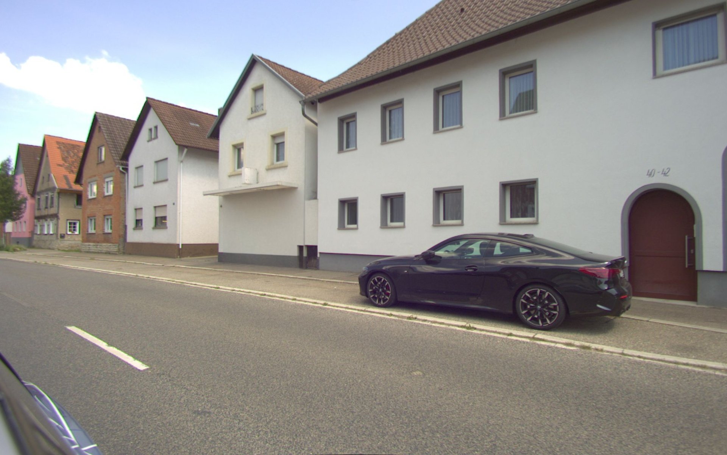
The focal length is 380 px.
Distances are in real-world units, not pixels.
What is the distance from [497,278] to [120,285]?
35.9 feet

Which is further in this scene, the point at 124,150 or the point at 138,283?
the point at 124,150

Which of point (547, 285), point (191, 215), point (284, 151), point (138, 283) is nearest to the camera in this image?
point (547, 285)

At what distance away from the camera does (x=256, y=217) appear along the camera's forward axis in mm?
16195

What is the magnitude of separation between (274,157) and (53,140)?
38.4 m

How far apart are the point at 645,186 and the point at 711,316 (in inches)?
102

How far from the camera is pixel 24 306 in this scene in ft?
26.6

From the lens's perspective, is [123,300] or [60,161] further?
[60,161]

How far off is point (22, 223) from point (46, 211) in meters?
8.27

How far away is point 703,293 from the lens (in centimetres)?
694

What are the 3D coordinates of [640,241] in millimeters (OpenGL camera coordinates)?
(5824, -304, -7781)

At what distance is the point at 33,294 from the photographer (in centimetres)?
972

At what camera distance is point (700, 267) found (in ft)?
23.3

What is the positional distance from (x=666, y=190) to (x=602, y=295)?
4.15 metres

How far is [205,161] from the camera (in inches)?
888

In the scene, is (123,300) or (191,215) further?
(191,215)

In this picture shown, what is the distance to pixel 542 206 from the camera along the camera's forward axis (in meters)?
8.77

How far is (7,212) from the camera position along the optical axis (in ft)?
122

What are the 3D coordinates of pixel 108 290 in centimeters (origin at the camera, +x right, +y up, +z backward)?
(-700, -176, -1061)

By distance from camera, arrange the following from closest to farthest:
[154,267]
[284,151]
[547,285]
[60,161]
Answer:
[547,285] → [284,151] → [154,267] → [60,161]

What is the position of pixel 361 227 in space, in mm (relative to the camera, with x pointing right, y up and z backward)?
(123, -45, -12371)

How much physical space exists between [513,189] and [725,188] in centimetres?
400

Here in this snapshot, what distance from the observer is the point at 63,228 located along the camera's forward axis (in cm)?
3736
